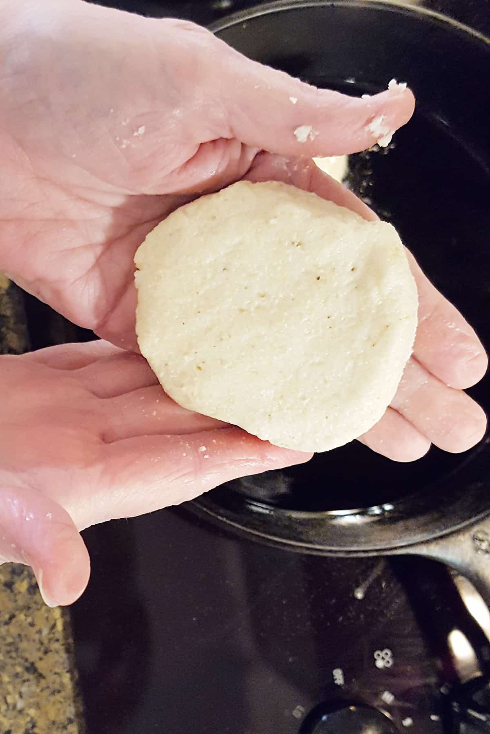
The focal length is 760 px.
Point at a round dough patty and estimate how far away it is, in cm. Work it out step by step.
Pixel: (277, 313)
Opposite edges: (139, 247), (401, 373)
Size in the image = sqrt((401 - 139)**2 + (373 - 247)**2) = 291 px
True size ~ 9.3 cm
Depth = focal length * true size / size in the image = 760 * 9.3 / 291 = 24.3 cm
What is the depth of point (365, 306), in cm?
24.0
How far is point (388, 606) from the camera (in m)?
0.305
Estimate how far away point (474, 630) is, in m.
0.298
